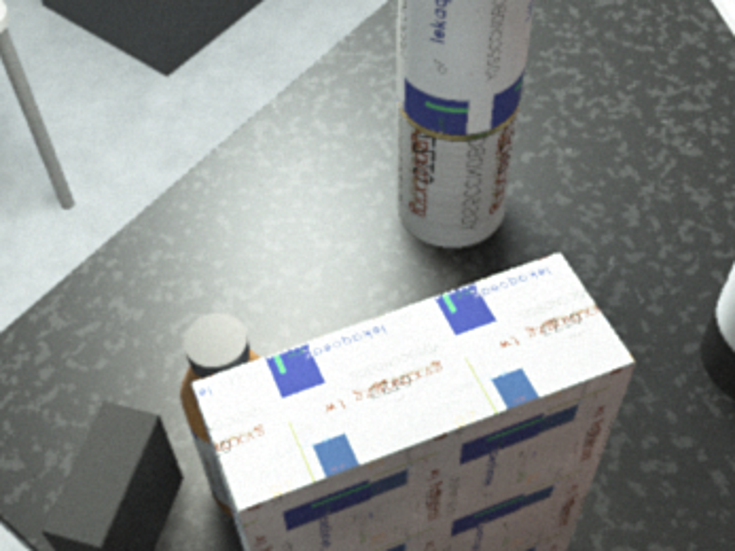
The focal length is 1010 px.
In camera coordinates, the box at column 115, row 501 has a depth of 49.7 cm.
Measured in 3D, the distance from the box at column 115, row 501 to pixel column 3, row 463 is 13.8 cm.
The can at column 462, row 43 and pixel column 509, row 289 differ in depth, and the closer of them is pixel column 509, row 289.
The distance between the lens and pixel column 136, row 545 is 53.1 cm.
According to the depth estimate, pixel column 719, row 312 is 60.1 cm from the camera.
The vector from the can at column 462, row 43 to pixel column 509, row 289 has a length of 18.2 cm.
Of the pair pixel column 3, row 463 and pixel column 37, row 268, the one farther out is pixel column 37, row 268.
